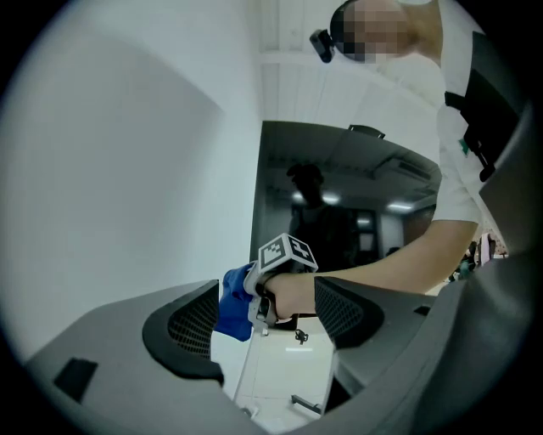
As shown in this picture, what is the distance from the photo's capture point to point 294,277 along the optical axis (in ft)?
0.594

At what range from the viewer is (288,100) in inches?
48.88

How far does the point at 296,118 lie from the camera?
148.5 cm

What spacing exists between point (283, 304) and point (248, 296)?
0.241 feet

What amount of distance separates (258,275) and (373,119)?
2258 mm

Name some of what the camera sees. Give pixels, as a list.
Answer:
- cloth [234,302]
- screen [339,203]

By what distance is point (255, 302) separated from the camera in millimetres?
185

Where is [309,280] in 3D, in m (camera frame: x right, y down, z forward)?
(0.055, 0.093, 0.169)

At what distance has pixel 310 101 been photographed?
1.220 meters

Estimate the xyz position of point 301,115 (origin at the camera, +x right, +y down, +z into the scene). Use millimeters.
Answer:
(411, -1342, 1425)

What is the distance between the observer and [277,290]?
177mm

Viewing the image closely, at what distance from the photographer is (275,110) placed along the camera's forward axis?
138.5 centimetres

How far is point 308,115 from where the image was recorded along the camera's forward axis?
1.411m
